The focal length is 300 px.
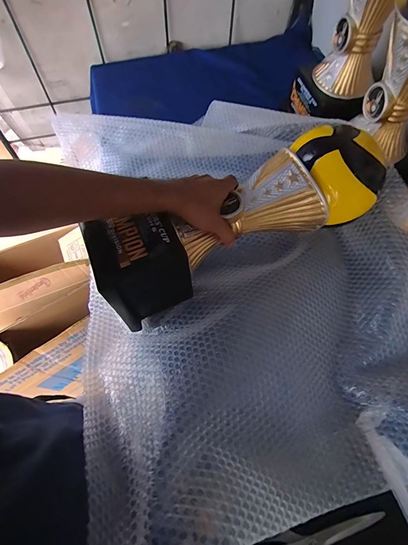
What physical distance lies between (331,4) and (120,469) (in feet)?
4.147

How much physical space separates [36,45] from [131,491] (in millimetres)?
1192

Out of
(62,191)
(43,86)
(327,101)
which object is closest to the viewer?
(62,191)

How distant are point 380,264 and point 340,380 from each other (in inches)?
9.04

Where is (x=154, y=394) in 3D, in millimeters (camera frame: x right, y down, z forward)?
(-71, 173, 432)

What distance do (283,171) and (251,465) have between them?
17.37 inches

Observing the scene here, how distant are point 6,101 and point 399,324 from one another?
130.7cm

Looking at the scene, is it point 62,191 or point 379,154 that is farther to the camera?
point 379,154

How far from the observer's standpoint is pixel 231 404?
16.82 inches

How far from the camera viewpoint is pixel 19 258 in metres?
1.211

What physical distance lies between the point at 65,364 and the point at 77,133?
686 mm

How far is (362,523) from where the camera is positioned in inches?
16.47

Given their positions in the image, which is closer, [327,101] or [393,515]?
[393,515]

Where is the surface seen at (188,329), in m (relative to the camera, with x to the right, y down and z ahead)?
(-0.026, 0.096, 0.506)

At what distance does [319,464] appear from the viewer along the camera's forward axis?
0.443 m

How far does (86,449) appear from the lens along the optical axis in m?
0.384

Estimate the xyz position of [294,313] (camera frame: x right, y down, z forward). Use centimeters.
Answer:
(15.6, 7.0, 52.2)

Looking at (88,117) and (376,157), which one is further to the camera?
(88,117)

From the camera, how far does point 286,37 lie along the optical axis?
99.2cm

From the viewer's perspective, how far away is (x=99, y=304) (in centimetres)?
62.3

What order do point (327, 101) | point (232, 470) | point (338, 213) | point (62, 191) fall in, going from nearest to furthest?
point (62, 191), point (232, 470), point (338, 213), point (327, 101)

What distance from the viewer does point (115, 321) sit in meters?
0.593

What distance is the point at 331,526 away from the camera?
41.6cm
